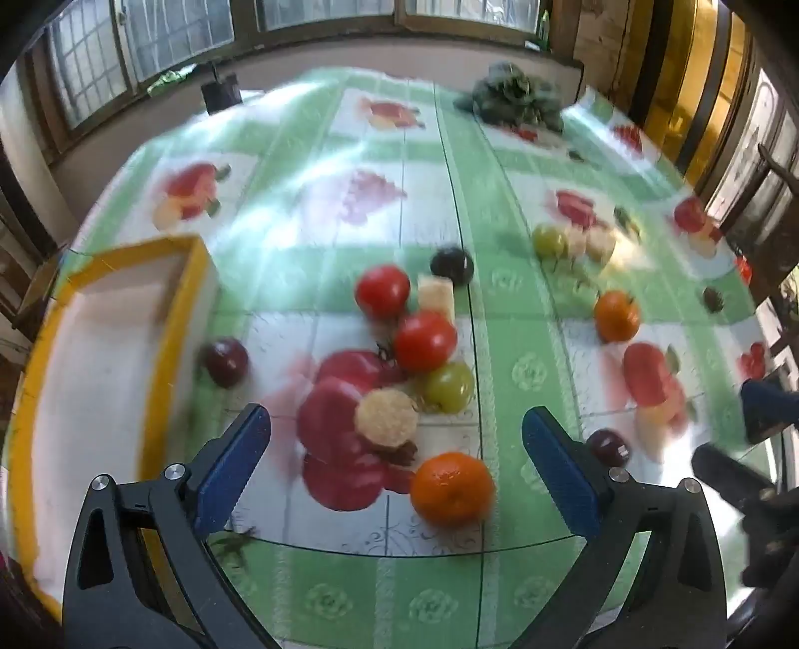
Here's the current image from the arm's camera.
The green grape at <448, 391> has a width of 0.027 m.
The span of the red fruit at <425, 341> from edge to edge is 0.033 m.
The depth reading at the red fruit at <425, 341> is 0.150 m.
